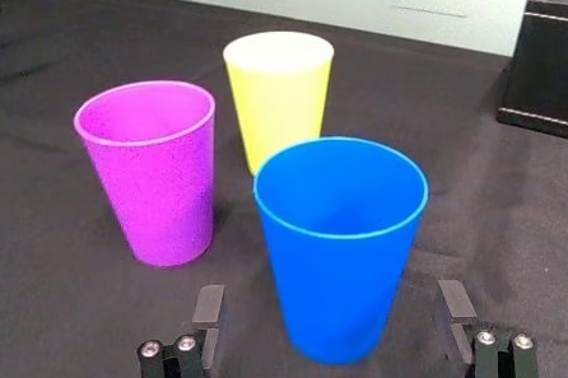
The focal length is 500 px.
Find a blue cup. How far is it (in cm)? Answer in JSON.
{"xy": [341, 242], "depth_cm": 15.9}
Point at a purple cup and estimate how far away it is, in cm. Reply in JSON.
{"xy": [152, 169], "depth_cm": 21.6}
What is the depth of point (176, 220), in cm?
24.1
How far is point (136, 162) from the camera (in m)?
0.212
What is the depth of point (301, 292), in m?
0.186
